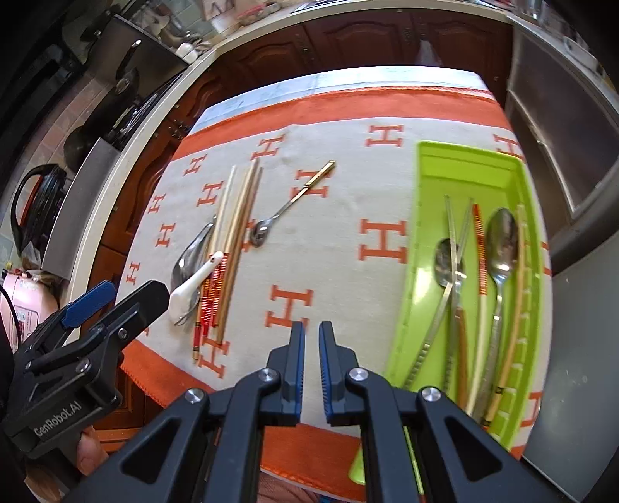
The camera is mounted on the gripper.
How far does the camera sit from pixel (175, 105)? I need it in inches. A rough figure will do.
about 20 inches
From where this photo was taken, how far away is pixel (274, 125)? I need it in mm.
about 342 millimetres
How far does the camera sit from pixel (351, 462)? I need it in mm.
about 159 millimetres
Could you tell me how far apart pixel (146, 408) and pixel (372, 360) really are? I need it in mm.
about 660 millimetres
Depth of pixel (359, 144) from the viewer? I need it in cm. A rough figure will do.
about 27 centimetres
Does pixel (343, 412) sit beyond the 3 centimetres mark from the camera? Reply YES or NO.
YES
